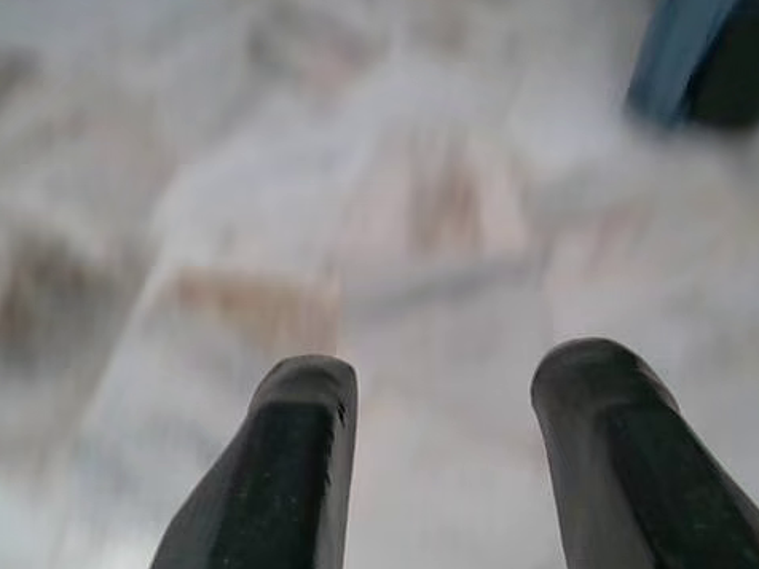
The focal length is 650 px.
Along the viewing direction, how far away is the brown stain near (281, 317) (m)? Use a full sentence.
The brown stain near (281, 317) appears at a camera distance of 0.936m.
